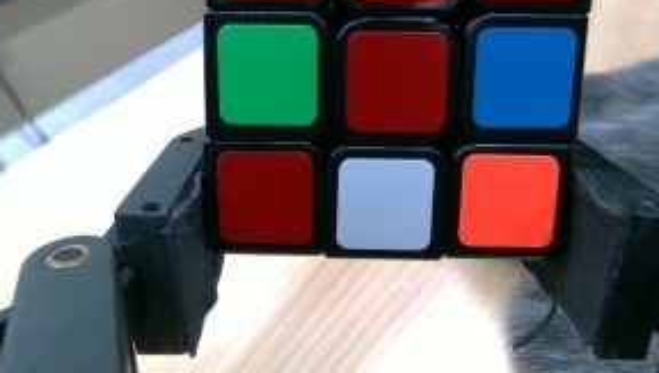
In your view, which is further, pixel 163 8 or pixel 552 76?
pixel 163 8

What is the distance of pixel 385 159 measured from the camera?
82 millimetres

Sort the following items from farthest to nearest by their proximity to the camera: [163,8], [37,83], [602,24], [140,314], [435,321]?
[163,8] → [37,83] → [602,24] → [435,321] → [140,314]

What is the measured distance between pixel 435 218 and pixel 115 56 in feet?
5.45

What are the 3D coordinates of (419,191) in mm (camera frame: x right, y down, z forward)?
(15, 1, 83)

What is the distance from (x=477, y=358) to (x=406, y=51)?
0.492 feet

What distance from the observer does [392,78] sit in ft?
0.26

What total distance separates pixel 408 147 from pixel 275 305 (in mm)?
173

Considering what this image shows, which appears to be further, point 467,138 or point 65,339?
point 467,138

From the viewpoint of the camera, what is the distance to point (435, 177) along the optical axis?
8.2cm

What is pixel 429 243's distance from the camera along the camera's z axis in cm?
8.6

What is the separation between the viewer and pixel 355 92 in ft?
0.26

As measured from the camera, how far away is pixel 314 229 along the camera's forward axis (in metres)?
0.09

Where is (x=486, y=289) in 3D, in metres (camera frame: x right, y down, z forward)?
(0.066, 0.043, 0.214)

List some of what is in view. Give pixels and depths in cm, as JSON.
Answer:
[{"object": "wooden table", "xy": [383, 348], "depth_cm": 20.6}]

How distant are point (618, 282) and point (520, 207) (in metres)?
0.02

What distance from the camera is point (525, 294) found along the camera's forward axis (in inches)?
8.08

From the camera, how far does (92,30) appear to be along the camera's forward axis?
146.0 cm
